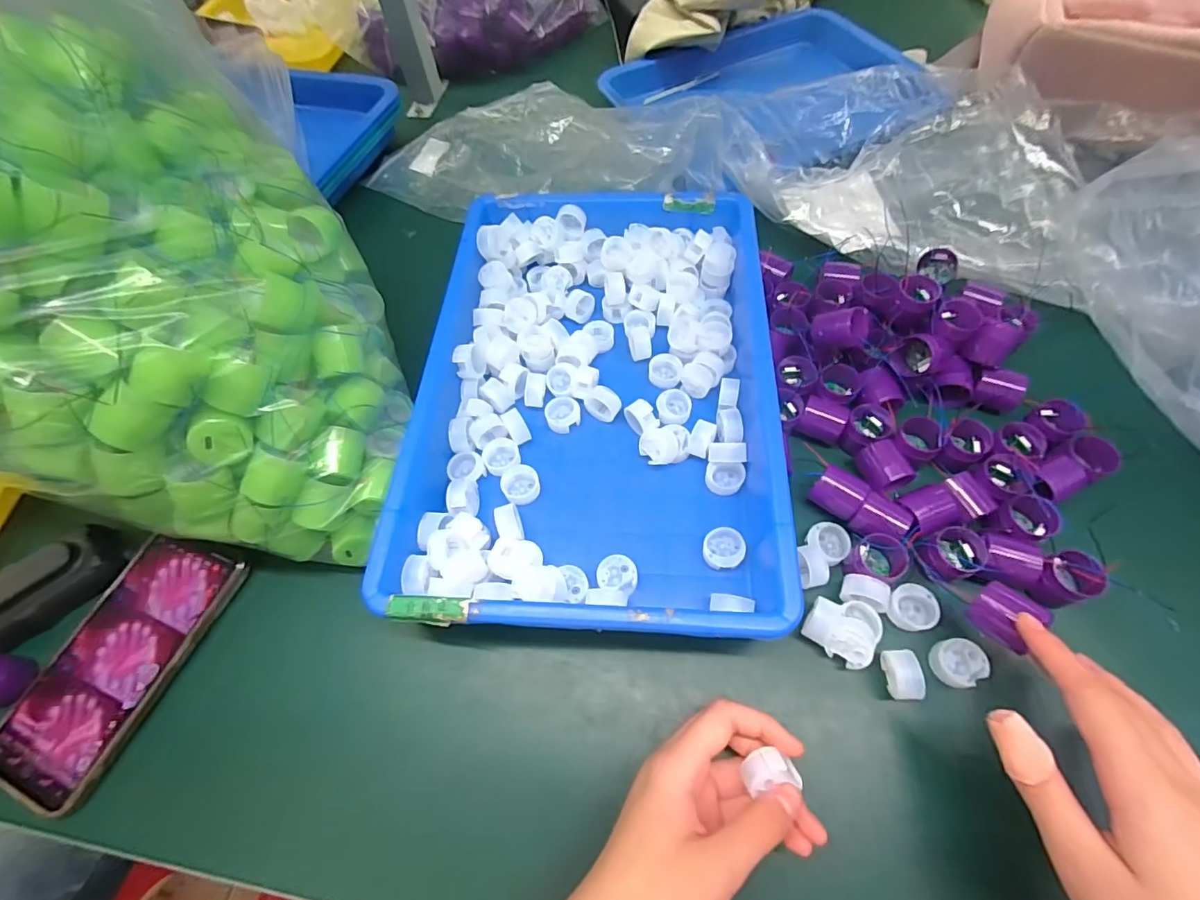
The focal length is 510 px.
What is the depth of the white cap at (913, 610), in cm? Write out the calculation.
Edges: (886, 607), (940, 607)
Physical span ≈ 3.4 cm
Span in pixels = 940 - 886 = 54 px
Distance from the camera = focal length * physical span / span in pixels = 510 * 3.4 / 54 = 32.1 cm
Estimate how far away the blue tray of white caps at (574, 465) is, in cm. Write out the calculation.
Edges: (582, 194), (582, 629)
Physical span ≈ 33.2 cm
Span in pixels = 629 - 194 = 435 px
Distance from the camera = focal length * physical span / span in pixels = 510 * 33.2 / 435 = 38.9 cm
